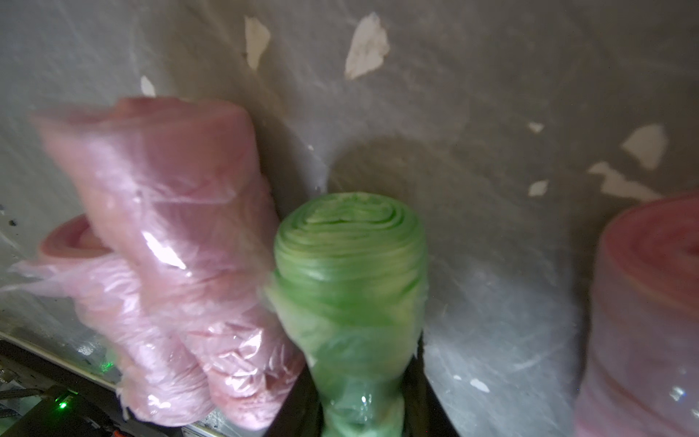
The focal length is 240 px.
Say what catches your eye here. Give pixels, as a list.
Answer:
- green roll (347, 273)

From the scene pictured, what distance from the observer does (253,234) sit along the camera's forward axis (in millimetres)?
65

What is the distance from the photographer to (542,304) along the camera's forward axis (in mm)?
80

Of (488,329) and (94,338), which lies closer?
(488,329)

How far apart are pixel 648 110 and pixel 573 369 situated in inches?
3.24

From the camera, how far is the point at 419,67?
0.060 meters

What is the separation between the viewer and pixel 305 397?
70 millimetres

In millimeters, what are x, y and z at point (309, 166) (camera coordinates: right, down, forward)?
(-15, -16, 79)

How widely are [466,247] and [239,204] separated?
0.220ft

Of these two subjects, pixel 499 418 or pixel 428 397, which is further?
pixel 499 418

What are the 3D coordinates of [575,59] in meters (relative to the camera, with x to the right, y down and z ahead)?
(0.047, -0.032, 0.053)

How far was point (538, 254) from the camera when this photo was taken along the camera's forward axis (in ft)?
0.239

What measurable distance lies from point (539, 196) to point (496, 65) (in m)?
0.034

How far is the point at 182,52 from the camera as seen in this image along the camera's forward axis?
0.240ft

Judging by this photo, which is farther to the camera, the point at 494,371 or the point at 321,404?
the point at 494,371

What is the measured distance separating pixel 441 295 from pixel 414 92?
0.064 m

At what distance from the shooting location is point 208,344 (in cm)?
7.6

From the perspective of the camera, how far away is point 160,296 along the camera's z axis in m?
0.065
